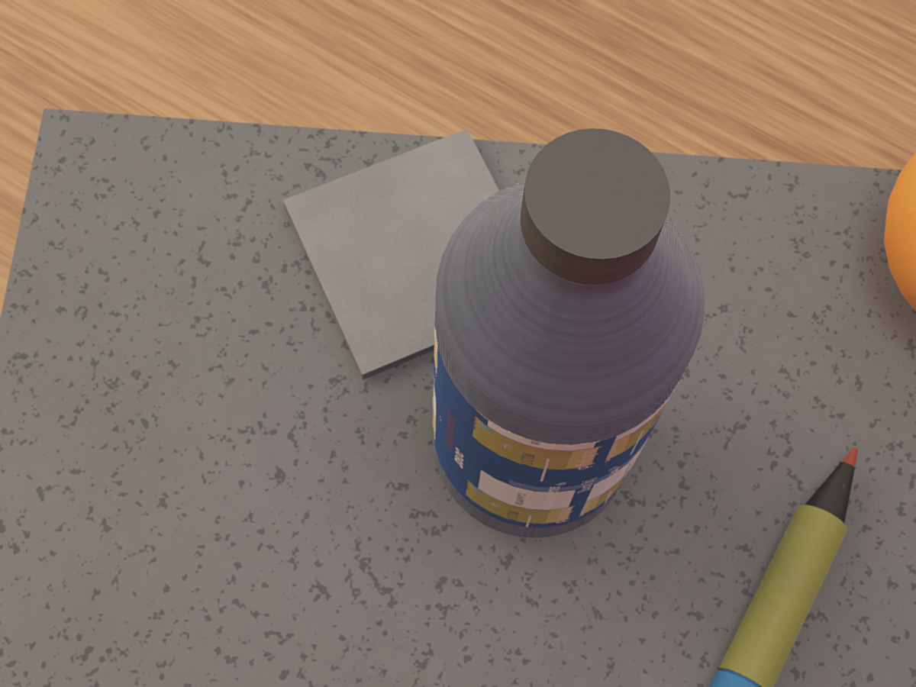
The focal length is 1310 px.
**Question:** From where this photo was taken, how far away is pixel (462, 160)? Give it in inches. Tell me briefly.
**Answer:** Maybe 18.3 inches.

**Question:** How much distance lies between the bottle at (560, 334) and pixel (462, 160), point to point? Give it in inches. Tell me briefly.
**Answer:** Straight line: 7.3 inches.

**Question:** How far is the bottle at (560, 334) from where the picture was taken? Give it in inches. Tell me briefly.
**Answer:** 11.5 inches.

**Question:** Tell which is farther away: the tile at (389, 244) or pixel (517, 320). Tell me briefly.
**Answer:** the tile at (389, 244)

